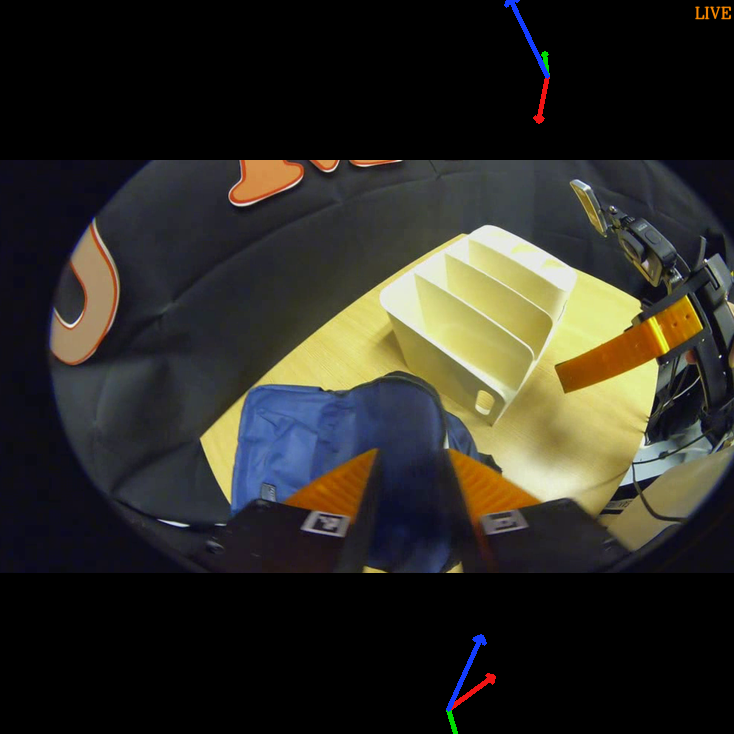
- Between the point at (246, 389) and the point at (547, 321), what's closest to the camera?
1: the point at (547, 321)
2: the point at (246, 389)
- 1
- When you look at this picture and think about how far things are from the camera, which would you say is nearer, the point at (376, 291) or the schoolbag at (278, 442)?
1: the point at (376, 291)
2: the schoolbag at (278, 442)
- 2
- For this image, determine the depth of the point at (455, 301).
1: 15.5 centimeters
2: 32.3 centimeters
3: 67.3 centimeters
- 2
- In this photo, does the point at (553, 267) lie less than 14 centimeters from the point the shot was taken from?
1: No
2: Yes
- 1
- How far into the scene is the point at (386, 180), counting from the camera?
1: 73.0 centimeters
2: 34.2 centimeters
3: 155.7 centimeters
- 2
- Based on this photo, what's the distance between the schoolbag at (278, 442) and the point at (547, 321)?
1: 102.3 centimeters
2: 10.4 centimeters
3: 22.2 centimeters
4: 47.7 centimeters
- 4
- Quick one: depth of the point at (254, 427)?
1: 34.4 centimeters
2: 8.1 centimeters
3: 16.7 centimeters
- 1
